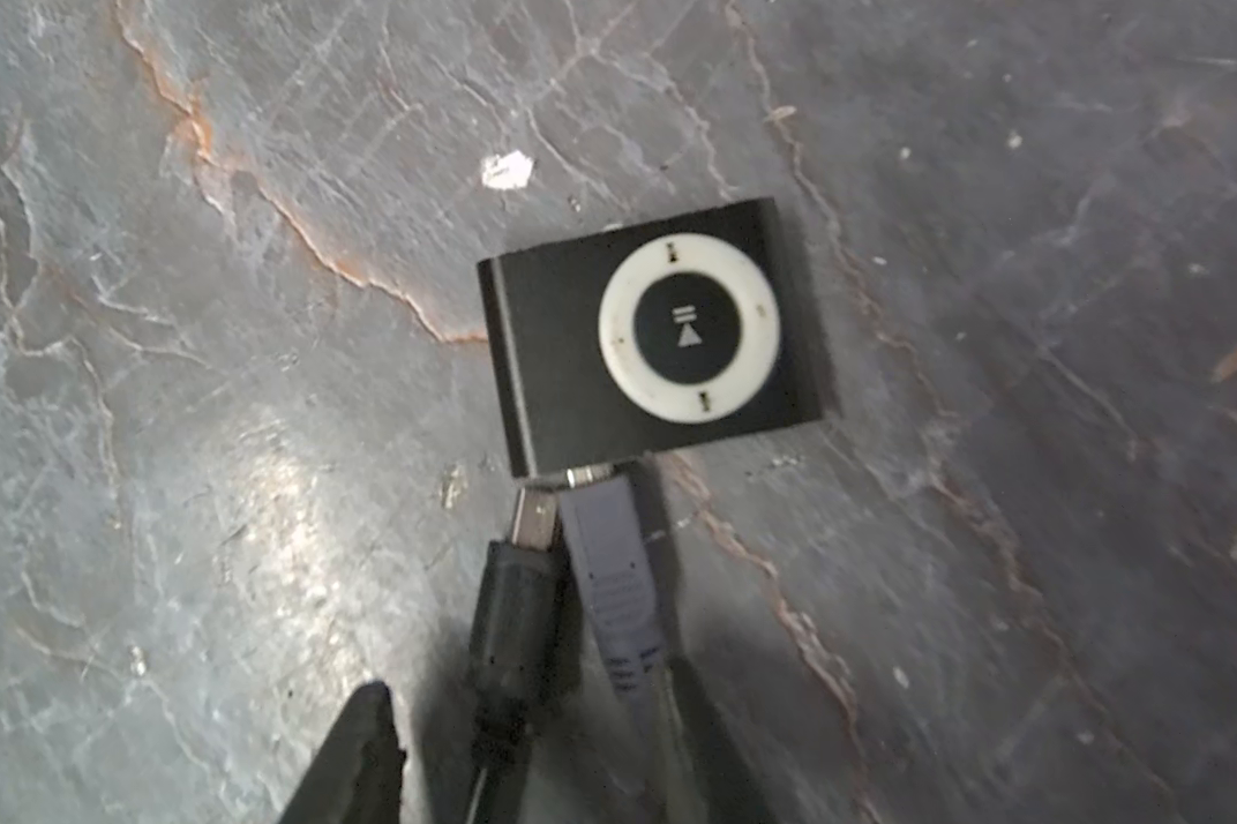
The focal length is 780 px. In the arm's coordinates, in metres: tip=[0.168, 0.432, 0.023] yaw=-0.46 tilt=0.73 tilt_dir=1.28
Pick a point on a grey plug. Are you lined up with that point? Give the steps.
Grey plug: at (617, 582)
Going straight down, the gripper lands at: (518, 733)
Offset right in the picture ≈ 0.013 m
Offset up in the picture ≈ 0.017 m
Picture right, in the arm's axes = (cos(yaw), sin(yaw)) = (cos(-0.46), sin(-0.46)) = (0.896, -0.444)
Picture up, in the arm's axes = (-sin(yaw), cos(yaw)) = (0.444, 0.896)
Move = offset right × picture right + offset up × picture up = 0.013 × (0.896, -0.444) + 0.017 × (0.444, 0.896) = (0.019, 0.009) m
Goal = tip + move = (0.168, 0.432) + (0.019, 0.009) = (0.187, 0.441) m
Distance to move = √(0.019² + 0.009²) = 0.021 m
Lined up (within 0.02 m)? 0.021 ≥ 0.02, so no
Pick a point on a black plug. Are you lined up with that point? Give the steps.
Black plug: at (512, 582)
Going straight down, the gripper lands at: (518, 733)
Offset right in the picture ≈ -0.001 m
Offset up in the picture ≈ 0.017 m
Picture right, in the arm's axes = (cos(yaw), sin(yaw)) = (cos(-0.46), sin(-0.46)) = (0.896, -0.444)
Picture up, in the arm's axes = (-sin(yaw), cos(yaw)) = (0.444, 0.896)
Move = offset right × picture right + offset up × picture up = -0.001 × (0.896, -0.444) + 0.017 × (0.444, 0.896) = (0.007, 0.016) m
Goal = tip + move = (0.168, 0.432) + (0.007, 0.016) = (0.175, 0.448) m
Distance to move = √(0.007² + 0.016²) = 0.017 m
Lined up (within 0.02 m)? 0.017 < 0.02, so yes
